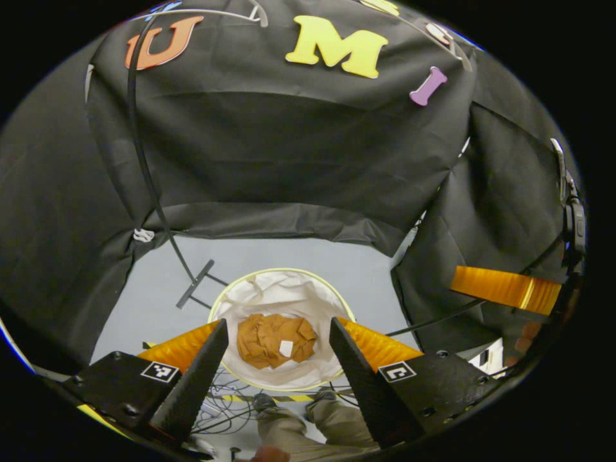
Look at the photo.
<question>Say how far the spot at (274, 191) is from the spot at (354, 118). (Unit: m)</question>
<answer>0.498 metres</answer>
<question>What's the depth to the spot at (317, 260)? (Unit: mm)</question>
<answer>1192 millimetres</answer>
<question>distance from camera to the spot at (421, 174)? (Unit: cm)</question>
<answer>84.1 centimetres</answer>
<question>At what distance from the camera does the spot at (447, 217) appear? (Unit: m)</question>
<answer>0.861 metres</answer>
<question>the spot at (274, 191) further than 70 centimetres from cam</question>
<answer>yes</answer>
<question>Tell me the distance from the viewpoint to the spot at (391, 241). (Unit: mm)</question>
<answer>1178 millimetres</answer>
